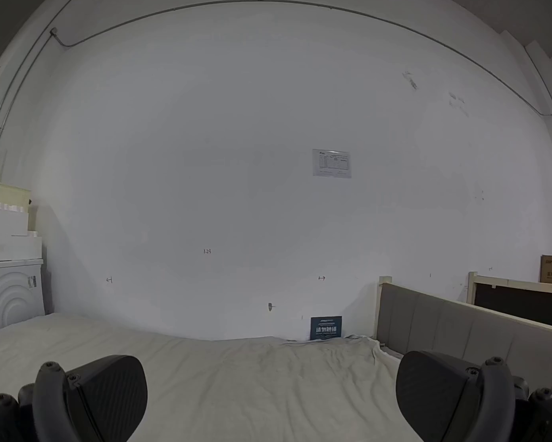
i need the depth for the spot at (87, 167)
~1162 mm
Can you tell how far the spot at (439, 196) is from the camera?
~1253 mm
Please determine how far apart the spot at (87, 167) and the spot at (420, 282) are.
~2304 mm
How far is the spot at (299, 64) from the spot at (334, 340)?
~1725 mm
closer one? the spot at (334, 340) / the spot at (299, 64)
The spot at (334, 340)
What's the spatial distance between the spot at (237, 219) and the spot at (439, 196)?
~1306 mm
